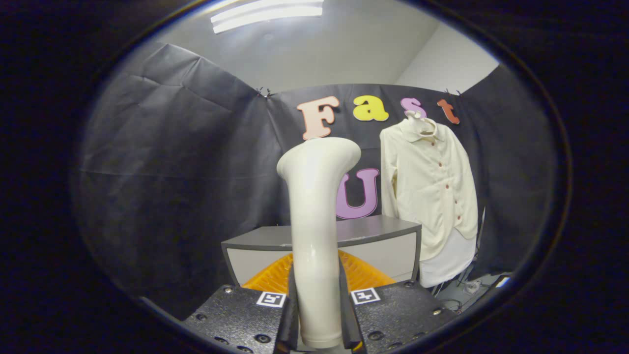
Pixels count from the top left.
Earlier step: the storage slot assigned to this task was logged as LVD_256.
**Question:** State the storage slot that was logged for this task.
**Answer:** LVD_256

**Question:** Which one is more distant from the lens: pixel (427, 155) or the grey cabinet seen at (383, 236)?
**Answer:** Pixel (427, 155).

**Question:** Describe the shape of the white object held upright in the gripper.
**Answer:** A tube with a flared top

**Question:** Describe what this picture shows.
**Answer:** A gripper holds a white flared tube in front of a grey box-like piece of furniture, with a cream garment hanging at the right and colourful letters on a black backdrop.

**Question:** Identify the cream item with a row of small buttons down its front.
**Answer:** It is a long-sleeved button-up shirt.

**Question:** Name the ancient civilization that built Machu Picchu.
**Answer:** Machu Picchu was built by the Inca civilization.

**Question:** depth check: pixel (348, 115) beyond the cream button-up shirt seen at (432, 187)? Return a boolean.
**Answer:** True

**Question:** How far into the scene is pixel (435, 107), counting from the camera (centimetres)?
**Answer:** About 86.3 centimetres.

